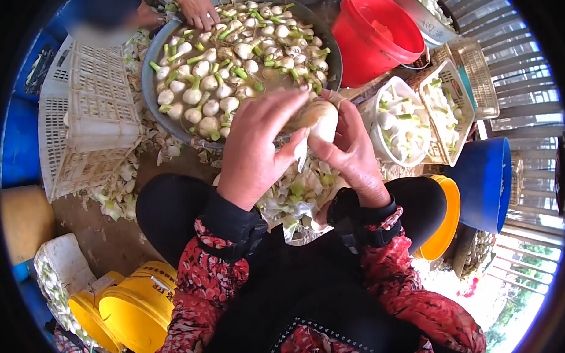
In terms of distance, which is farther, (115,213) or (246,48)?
(115,213)

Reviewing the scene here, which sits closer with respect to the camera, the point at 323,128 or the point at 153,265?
the point at 323,128

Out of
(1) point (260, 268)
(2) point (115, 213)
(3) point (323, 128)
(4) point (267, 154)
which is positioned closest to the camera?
(4) point (267, 154)

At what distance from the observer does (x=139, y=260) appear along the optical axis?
582mm

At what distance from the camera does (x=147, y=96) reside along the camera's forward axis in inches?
15.43

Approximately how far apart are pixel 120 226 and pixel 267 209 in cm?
62.8

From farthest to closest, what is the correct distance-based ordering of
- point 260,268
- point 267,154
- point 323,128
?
point 260,268
point 323,128
point 267,154

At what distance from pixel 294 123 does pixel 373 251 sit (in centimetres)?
23.7

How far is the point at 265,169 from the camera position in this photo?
0.670ft

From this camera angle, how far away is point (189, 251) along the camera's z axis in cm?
22.4

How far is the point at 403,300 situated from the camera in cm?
15.9

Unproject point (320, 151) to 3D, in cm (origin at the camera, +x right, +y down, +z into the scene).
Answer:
(4.7, -3.1, 22.8)

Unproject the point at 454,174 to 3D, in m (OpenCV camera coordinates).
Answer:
(0.973, -0.013, 0.724)

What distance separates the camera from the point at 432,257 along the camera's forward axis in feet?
1.534

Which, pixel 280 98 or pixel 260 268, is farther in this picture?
pixel 260 268

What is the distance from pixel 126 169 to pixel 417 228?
2.968 ft

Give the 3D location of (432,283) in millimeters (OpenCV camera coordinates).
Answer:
(1106, 786, 880)

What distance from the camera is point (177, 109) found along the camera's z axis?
442mm

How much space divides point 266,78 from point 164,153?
1.457 ft

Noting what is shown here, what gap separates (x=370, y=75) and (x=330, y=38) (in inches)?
7.94

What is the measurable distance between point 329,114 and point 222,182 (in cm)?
16.1

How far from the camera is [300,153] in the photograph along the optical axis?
0.723 feet

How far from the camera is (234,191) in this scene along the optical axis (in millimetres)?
207
